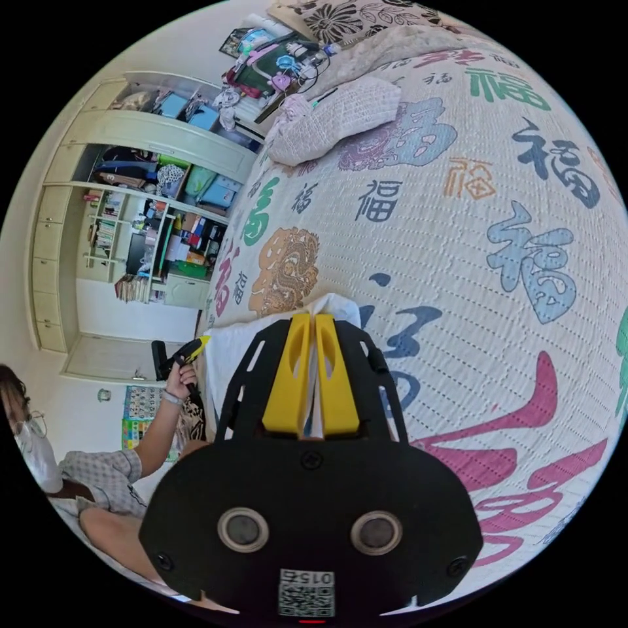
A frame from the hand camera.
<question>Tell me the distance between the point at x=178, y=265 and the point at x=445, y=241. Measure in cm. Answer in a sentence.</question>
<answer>The distance of the point at x=178, y=265 from the point at x=445, y=241 is about 249.4 centimetres.</answer>
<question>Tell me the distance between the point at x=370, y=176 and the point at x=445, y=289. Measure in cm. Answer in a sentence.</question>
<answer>The distance of the point at x=370, y=176 from the point at x=445, y=289 is about 16.2 centimetres.</answer>
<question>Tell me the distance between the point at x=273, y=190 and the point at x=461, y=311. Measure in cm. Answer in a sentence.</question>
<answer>The distance of the point at x=273, y=190 from the point at x=461, y=311 is about 42.3 centimetres.</answer>
